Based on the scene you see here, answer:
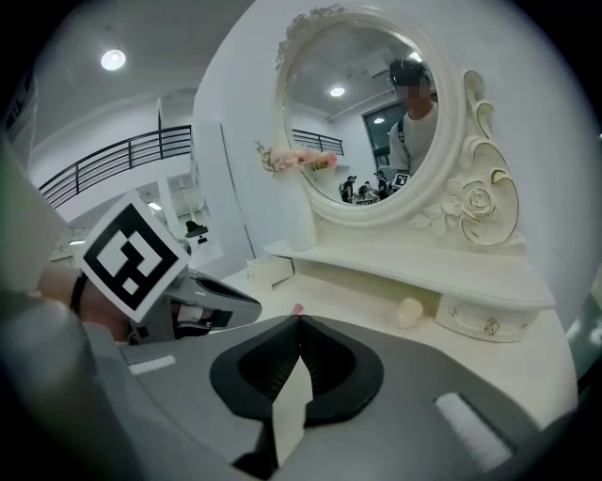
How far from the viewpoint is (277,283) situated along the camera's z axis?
17.65 inches

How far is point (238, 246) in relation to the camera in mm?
1183

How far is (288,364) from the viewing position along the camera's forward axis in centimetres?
8.3

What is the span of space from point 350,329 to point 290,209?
1.196 ft

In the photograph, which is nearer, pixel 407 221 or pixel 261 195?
pixel 407 221

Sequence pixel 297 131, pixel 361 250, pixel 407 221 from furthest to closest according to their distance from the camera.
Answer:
pixel 297 131
pixel 361 250
pixel 407 221

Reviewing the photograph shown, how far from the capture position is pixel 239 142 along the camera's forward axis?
0.790 m

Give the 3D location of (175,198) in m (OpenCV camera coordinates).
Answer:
(-3.468, -1.225, 3.071)

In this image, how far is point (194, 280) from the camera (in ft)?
0.425

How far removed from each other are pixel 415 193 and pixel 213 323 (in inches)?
14.45

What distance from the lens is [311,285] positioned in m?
0.394

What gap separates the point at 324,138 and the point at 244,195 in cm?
456.7

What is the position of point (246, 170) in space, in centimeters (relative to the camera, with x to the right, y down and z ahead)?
(-35.7, -47.8, 84.3)

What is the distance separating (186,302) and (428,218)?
382 mm

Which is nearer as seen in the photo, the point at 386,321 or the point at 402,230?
the point at 386,321

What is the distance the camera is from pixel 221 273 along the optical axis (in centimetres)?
112.4

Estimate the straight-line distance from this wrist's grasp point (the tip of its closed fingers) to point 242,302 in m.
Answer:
0.075

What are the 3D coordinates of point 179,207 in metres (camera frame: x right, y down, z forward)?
(-3.426, -1.010, 3.210)

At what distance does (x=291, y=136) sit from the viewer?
1.484ft

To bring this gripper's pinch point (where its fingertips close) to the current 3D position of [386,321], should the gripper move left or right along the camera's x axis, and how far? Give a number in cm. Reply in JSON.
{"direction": "right", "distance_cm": 16.0}

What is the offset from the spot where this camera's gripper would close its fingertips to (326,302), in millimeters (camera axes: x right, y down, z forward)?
(66, 83, 204)

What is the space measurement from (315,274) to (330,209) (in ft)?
0.673

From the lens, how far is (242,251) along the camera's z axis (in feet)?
3.957

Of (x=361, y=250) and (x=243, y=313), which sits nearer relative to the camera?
(x=243, y=313)

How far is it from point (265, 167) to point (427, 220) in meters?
0.436

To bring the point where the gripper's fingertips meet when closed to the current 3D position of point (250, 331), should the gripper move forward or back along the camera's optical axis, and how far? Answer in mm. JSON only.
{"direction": "back", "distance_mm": 29}

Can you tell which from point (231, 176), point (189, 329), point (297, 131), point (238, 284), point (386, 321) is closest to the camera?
point (189, 329)
